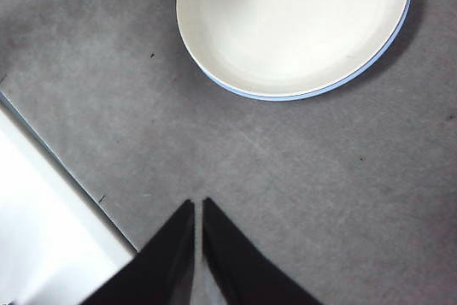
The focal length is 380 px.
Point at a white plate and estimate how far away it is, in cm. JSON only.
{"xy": [293, 2], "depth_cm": 36.2}
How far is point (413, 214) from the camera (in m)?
0.284
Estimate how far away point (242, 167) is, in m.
0.342
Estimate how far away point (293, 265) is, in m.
0.304
